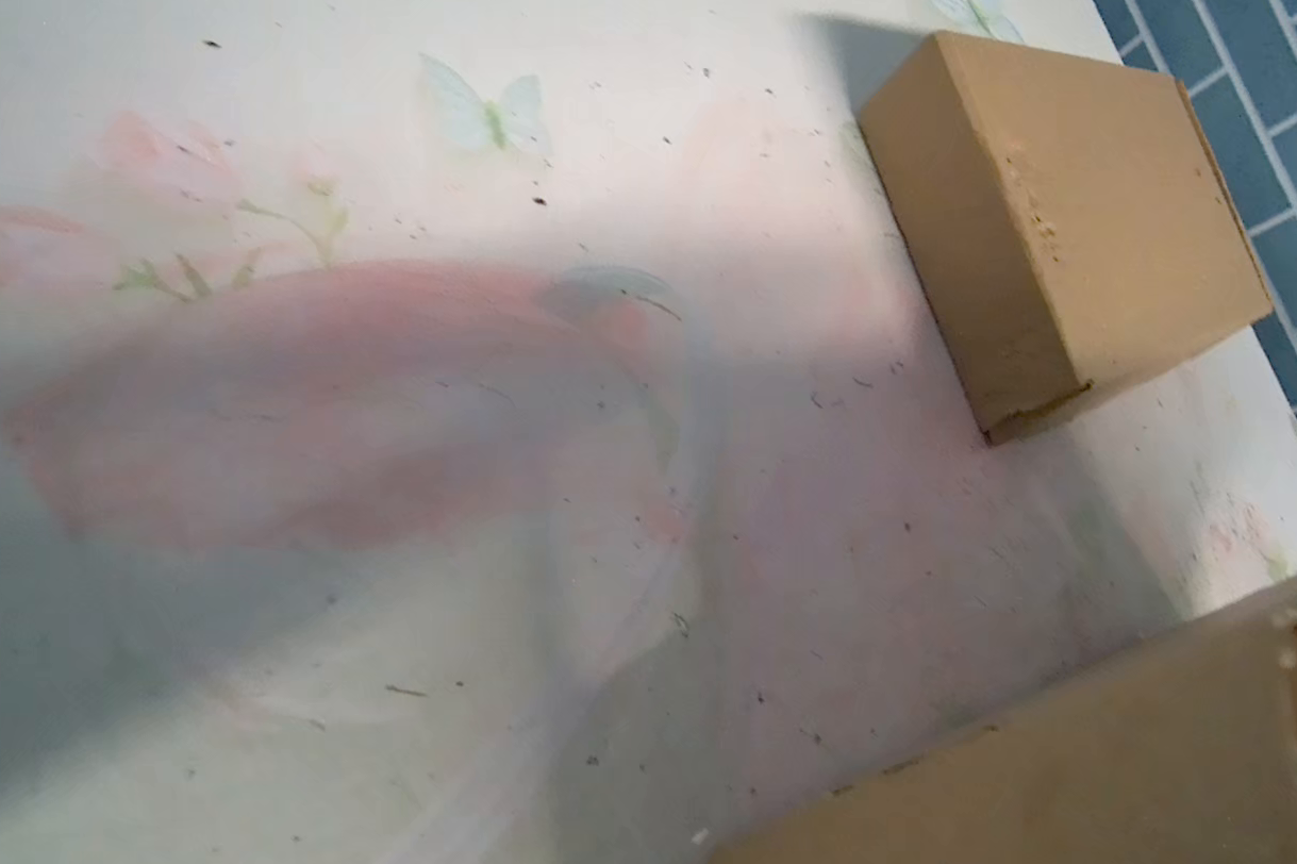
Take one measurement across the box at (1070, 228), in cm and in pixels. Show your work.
Physical size ≈ 16.9 cm
Opposite edges: (995, 41), (1134, 384)
Size in the image = √((1134 - 995)² + (384 - 41)²) = 370 px
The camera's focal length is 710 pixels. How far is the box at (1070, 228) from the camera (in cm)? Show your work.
Distance from the camera = focal length × physical size / size in the image = 710 × 16.9 / 370 = 32.4 cm
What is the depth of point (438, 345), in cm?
21.2
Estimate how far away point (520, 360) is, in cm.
22.5
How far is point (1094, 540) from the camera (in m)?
0.383
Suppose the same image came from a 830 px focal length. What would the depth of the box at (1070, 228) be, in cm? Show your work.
Distance from the camera = focal length × physical size / size in the image = 830 × 16.9 / 370 = 37.9 cm
